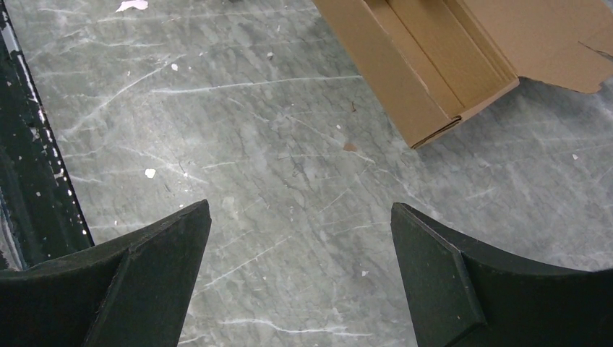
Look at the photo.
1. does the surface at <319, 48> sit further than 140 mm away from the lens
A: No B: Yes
B
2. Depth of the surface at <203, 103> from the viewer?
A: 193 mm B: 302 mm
B
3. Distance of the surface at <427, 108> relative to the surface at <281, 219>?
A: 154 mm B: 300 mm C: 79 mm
A
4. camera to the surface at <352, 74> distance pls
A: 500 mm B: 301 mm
B
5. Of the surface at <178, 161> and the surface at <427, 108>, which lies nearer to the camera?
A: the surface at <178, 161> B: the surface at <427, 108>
B
